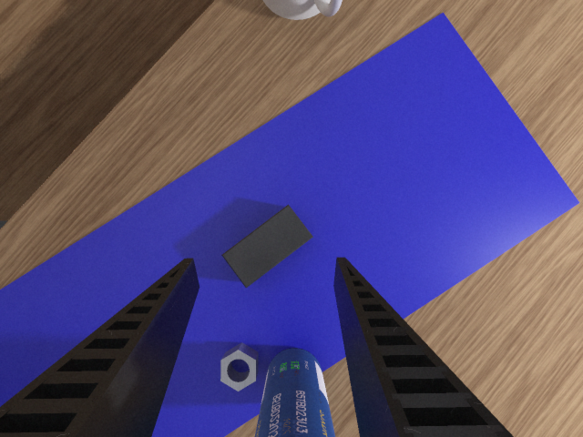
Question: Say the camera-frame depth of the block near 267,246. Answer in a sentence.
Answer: It's roughly 24.0 cm from the lens.

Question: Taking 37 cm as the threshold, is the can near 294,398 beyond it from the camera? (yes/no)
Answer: no

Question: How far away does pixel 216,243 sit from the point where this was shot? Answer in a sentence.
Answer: The camera is 26.7 cm from pixel 216,243.

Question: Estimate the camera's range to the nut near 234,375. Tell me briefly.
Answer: 25.1 cm from the camera.

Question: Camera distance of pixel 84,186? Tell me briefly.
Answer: 27.4 cm or so.

